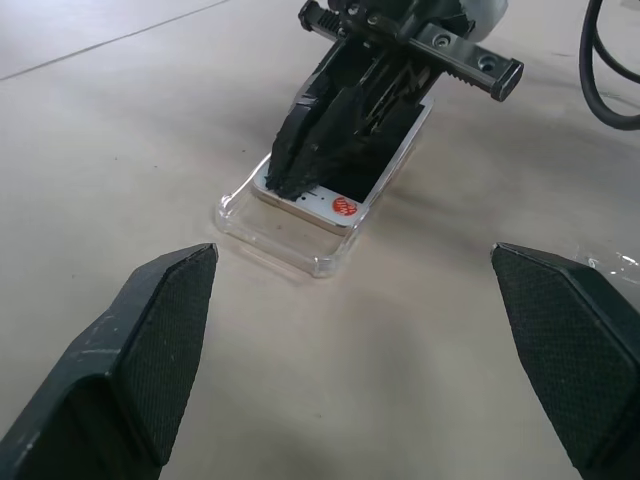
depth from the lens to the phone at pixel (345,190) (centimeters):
18.1
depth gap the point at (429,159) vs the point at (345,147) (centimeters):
3.9
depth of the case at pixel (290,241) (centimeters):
16.6
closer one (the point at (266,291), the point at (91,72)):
point at (266,291)
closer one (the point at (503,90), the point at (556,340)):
point at (556,340)
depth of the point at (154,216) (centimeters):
15.9
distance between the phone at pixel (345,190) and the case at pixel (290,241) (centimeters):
3.7
